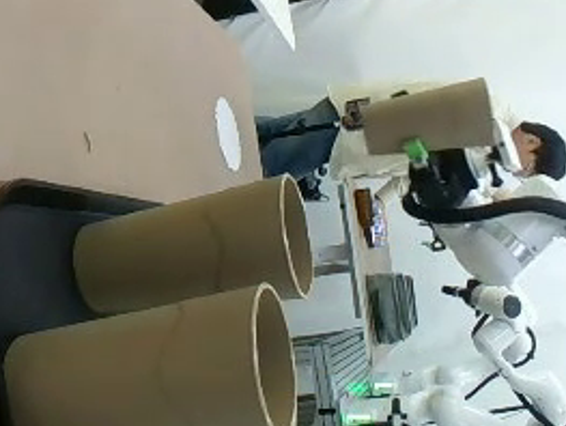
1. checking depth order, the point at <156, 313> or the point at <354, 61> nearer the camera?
the point at <156, 313>
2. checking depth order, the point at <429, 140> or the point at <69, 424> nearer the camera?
the point at <69, 424>
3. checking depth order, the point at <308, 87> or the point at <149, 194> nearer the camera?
the point at <149, 194>
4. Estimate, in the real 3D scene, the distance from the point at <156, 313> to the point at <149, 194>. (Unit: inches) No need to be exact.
about 13in
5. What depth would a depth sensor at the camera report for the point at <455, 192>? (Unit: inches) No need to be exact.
about 41in
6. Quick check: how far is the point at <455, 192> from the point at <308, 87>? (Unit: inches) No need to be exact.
about 107in
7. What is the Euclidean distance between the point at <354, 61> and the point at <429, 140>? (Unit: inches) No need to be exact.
about 109in
